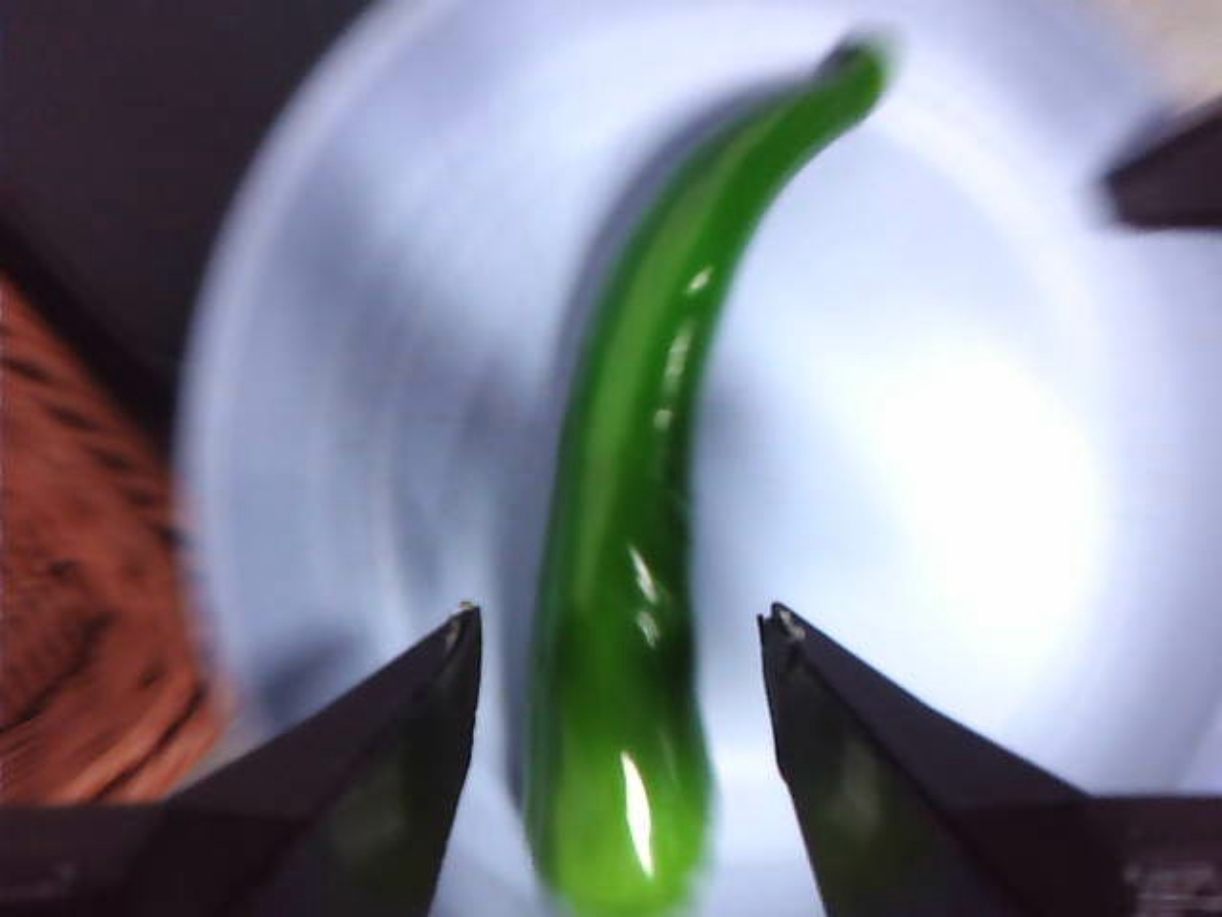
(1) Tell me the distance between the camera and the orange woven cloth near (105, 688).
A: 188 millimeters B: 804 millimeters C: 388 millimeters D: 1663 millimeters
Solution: A: 188 millimeters
